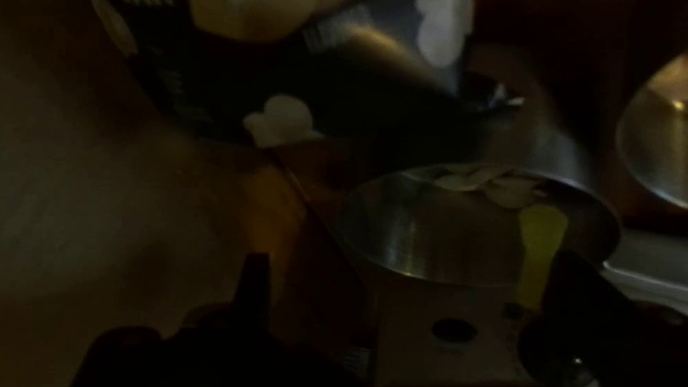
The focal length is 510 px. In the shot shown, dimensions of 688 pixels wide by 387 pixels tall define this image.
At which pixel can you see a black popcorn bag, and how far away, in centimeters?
(297, 74), 10.3 centimeters

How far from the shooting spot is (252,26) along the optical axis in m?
0.095

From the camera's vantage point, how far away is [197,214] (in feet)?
0.647

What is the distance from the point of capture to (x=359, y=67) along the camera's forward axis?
0.101m

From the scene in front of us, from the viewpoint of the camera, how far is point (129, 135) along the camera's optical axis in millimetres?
164

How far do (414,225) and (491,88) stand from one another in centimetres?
9.7

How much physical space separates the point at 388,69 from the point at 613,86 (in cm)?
8.7

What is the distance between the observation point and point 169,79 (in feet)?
0.393

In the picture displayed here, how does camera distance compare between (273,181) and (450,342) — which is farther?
(273,181)

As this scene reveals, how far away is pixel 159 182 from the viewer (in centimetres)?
17.8

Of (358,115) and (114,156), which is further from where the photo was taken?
(114,156)

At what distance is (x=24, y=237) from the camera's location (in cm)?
13.5

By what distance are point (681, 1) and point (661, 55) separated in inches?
0.51

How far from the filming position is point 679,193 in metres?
0.139

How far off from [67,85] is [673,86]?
0.544ft

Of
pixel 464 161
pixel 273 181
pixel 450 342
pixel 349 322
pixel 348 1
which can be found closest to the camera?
pixel 348 1

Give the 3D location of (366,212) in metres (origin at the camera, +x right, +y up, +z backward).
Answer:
(0.008, -0.007, -0.196)

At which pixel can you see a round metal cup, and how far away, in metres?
[421, 245], 0.203 metres

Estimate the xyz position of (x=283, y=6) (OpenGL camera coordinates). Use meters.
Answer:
(-0.011, 0.034, -0.092)
